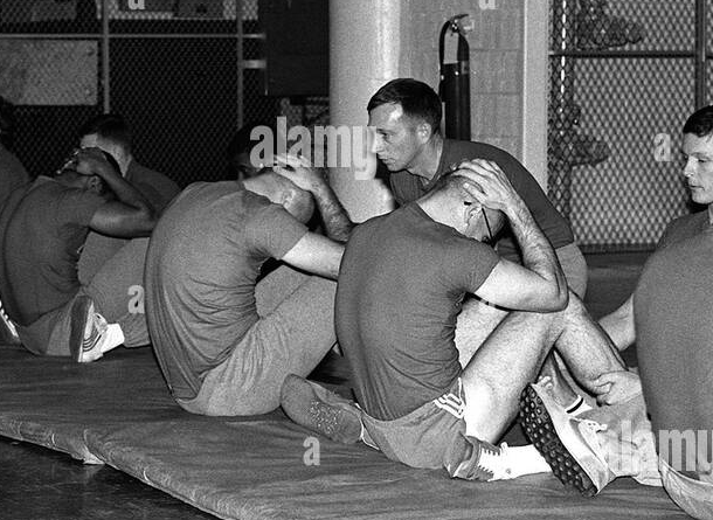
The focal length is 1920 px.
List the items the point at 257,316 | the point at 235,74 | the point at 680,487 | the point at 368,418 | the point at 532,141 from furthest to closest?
the point at 235,74
the point at 532,141
the point at 257,316
the point at 368,418
the point at 680,487

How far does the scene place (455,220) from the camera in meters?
6.01

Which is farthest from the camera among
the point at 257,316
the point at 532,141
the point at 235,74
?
the point at 235,74

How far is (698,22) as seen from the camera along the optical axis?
1272 cm

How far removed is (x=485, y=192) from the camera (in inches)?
235

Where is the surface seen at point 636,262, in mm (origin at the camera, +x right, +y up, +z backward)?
(1869, -15, -12872)

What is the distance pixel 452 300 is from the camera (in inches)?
231

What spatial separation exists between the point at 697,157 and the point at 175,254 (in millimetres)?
1879

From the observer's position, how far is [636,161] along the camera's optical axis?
13416mm

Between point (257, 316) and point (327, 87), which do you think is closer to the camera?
point (257, 316)

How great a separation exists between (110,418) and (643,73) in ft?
23.7

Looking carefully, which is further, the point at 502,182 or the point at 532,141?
the point at 532,141

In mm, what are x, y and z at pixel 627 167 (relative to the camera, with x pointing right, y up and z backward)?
(1883, 643, -13392)

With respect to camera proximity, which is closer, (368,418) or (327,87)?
(368,418)

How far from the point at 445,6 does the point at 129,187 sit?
2.99m

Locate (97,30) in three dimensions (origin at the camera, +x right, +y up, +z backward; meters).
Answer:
(-1.99, 1.76, -14.65)

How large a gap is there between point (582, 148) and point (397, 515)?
7229mm

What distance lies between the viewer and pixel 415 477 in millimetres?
5942

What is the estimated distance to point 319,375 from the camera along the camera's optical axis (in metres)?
8.56

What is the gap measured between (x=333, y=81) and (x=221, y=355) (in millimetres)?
4883

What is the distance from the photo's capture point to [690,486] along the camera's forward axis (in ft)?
16.8

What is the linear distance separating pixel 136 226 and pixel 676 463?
13.1ft

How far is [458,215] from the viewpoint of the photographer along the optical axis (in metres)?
6.01
